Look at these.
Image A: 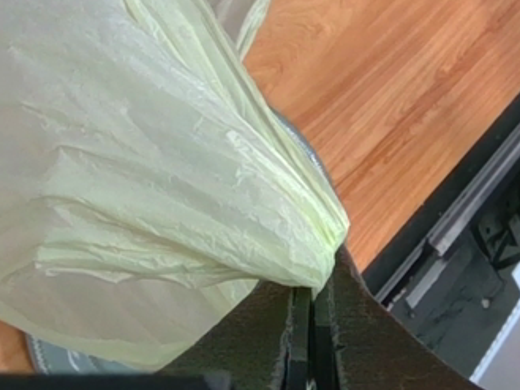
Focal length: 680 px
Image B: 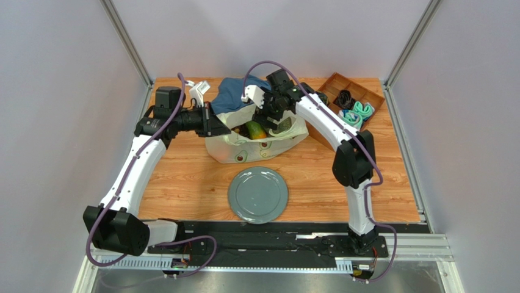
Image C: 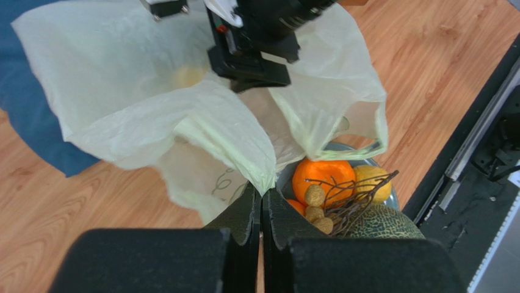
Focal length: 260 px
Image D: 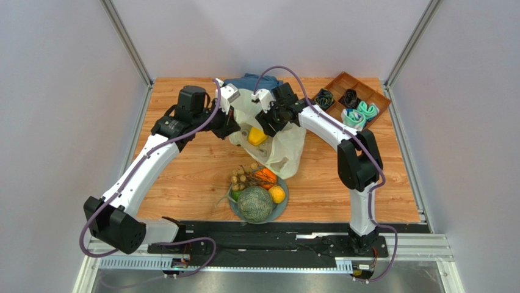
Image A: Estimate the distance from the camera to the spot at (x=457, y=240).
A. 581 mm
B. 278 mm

A. 581 mm

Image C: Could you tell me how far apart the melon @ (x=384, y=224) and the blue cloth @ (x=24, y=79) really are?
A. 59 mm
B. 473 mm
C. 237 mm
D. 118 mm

B. 473 mm

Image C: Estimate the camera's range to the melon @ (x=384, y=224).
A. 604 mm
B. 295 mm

B. 295 mm

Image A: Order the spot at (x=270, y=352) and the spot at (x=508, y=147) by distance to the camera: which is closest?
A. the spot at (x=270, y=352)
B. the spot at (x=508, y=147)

A. the spot at (x=270, y=352)

